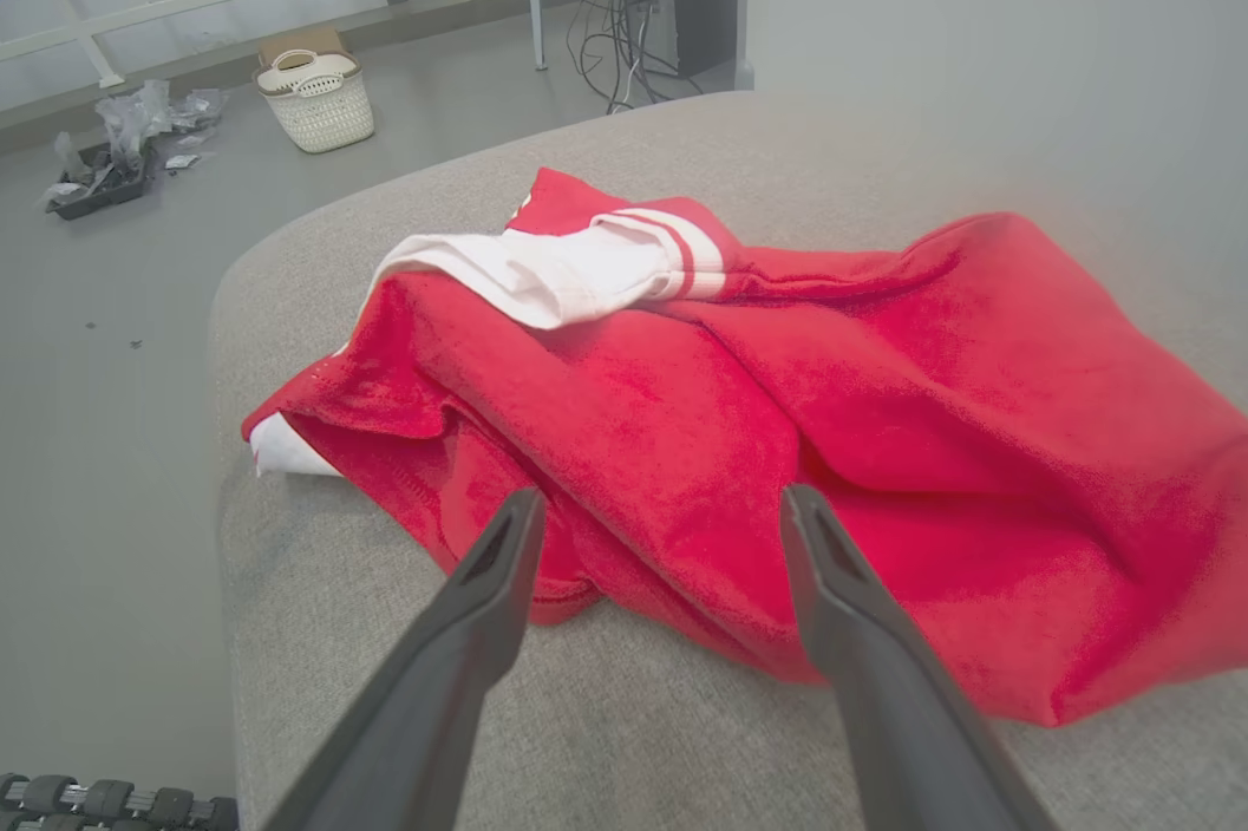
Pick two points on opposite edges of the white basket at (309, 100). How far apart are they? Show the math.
Physical span ≈ 19.9 cm
Endpoints: (274, 112), (362, 83)
Span in the image = √((362 − 274)² + (112 − 83)²) = 93 px
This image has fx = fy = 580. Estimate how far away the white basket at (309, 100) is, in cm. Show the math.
Depth = focal length × physical span / span in the image = 580 × 19.9 / 93 = 124.1 cm
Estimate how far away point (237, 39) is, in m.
1.663
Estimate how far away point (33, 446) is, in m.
0.813
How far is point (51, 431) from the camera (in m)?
0.835
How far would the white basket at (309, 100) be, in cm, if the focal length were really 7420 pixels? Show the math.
Depth = focal length × physical span / span in the image = 7420 × 19.9 / 93 = 1587.7 cm
